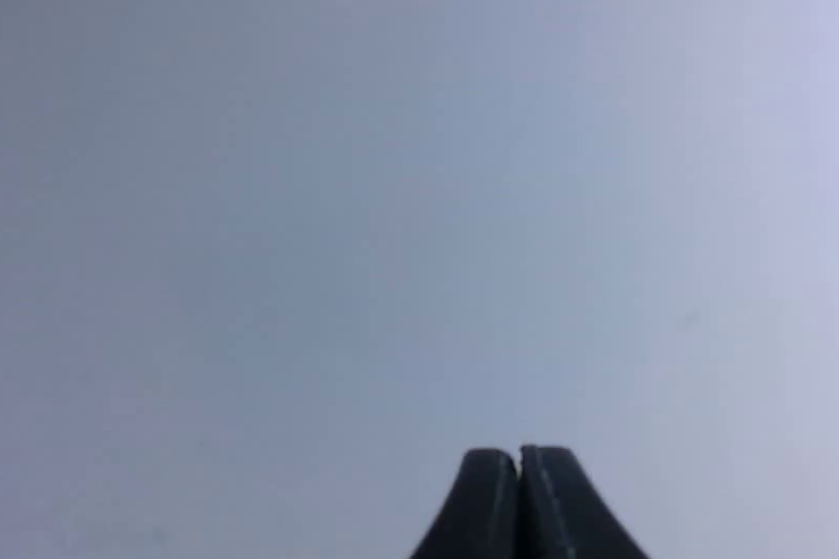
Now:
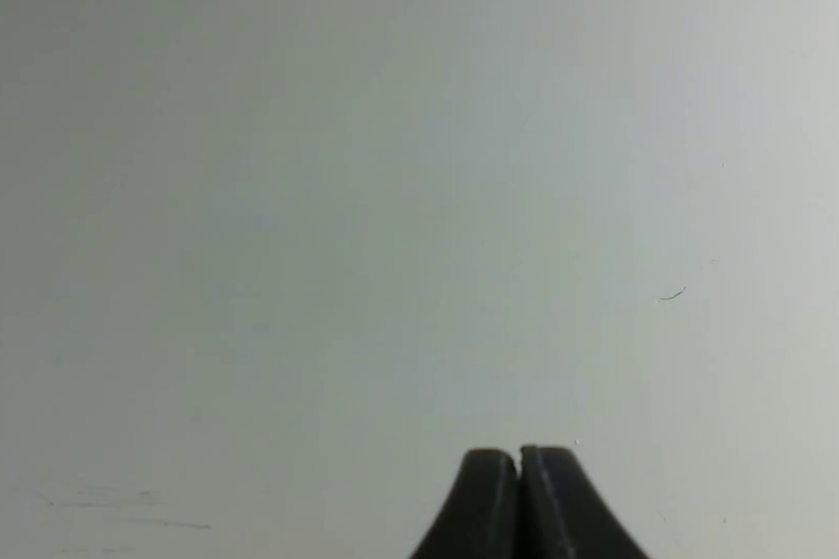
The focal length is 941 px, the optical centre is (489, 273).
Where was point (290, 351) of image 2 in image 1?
[292, 380]
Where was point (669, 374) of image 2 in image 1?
[695, 393]
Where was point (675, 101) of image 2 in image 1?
[698, 98]
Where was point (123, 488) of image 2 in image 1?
[127, 525]
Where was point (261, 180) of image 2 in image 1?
[250, 199]
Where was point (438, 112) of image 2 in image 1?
[438, 119]
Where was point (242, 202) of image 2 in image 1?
[231, 223]
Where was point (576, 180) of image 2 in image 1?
[591, 189]
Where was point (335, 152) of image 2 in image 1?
[328, 166]
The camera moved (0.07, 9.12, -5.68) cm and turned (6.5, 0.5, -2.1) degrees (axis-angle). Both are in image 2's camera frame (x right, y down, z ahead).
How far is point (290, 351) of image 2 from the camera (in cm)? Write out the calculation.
Match in image 1: (292, 380)
Lens distortion: small
Corrected for the turn = (292, 380) rotated by (-6.5, -0.5, 2.1) degrees = (274, 483)
Disparity in y = 483 − 351 = 132 px
Pixels from centre = 483 − 273 = 210 px
Depth = (focal length × move down − pixels from centre × move ahead) / disparity = (941 × 9.12 − 210 × (-5.68)) / 132 = (8581.92 − (-1192.8)) / 132 = 9774.72 / 132 = 74.1 cm
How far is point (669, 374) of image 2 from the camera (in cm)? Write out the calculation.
Match in image 1: (695, 393)
Lens distortion: small
Corrected for the turn = (695, 393) rotated by (-6.5, -0.5, 2.1) degrees = (684, 511)
Disparity in y = 511 − 374 = 137 px
Pixels from centre = 511 − 273 = 238 px
Depth = (focal length × move down − pixels from centre × move ahead) / disparity = (941 × 9.12 − 238 × (-5.68)) / 137 = (8581.92 − (-1351.84)) / 137 = 9933.76 / 137 = 72.5 cm
